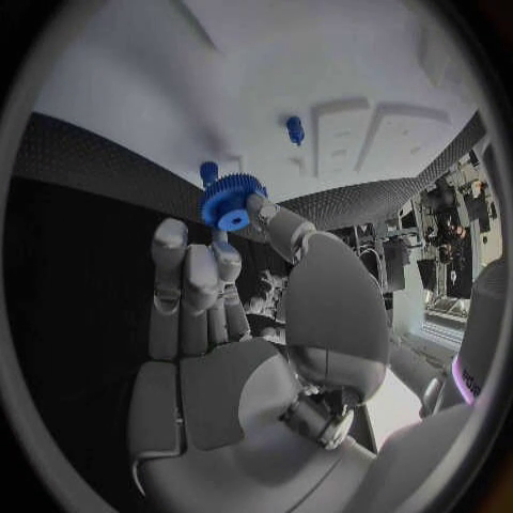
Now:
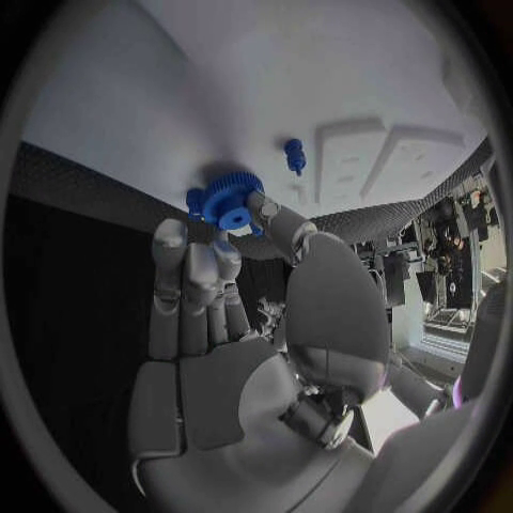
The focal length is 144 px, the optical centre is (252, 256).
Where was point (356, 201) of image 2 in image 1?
[352, 175]
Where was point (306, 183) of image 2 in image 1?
[305, 156]
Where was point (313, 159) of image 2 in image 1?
[310, 134]
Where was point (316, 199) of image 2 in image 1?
[315, 172]
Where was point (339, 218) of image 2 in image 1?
[337, 195]
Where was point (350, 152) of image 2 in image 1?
[341, 127]
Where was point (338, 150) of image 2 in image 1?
[331, 125]
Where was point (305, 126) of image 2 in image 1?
[302, 103]
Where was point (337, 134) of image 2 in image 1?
[329, 111]
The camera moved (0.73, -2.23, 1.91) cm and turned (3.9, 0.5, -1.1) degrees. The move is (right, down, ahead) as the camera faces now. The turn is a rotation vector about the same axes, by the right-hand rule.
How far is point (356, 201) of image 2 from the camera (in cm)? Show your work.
In image 1: (352, 175)
Lens distortion: too large to triangulate
Depth by eye ≈ 17.6 cm
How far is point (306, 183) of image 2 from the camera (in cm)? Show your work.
In image 1: (305, 156)
Lens distortion: too large to triangulate
Depth by eye ≈ 14.2 cm
